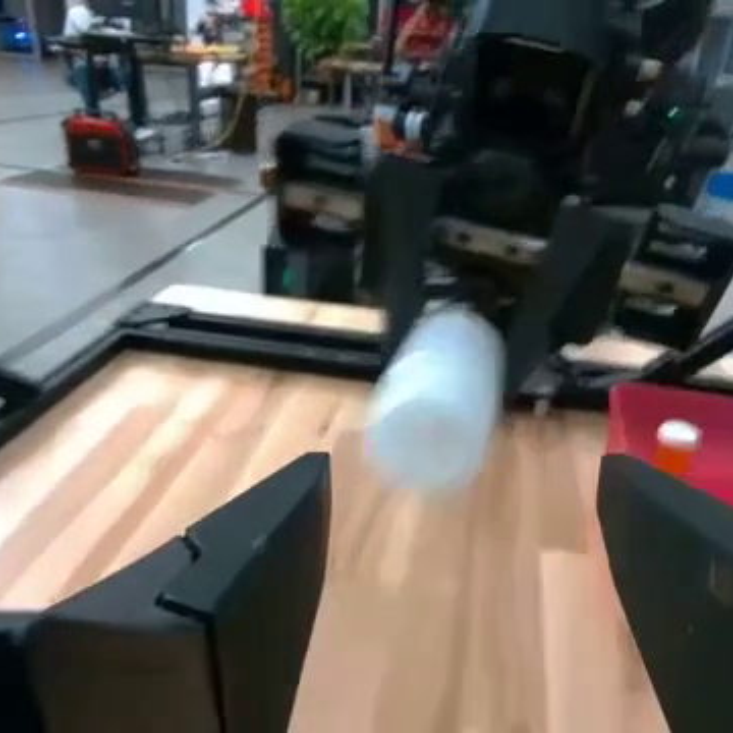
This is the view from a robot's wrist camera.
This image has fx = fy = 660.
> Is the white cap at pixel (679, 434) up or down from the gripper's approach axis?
To aim directly at the white cap at pixel (679, 434), the end effector must shift, in its own frame, down.
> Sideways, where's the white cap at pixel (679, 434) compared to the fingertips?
Roughly 18.1 centimeters right for the white cap at pixel (679, 434).
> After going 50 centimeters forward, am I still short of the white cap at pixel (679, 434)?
No.
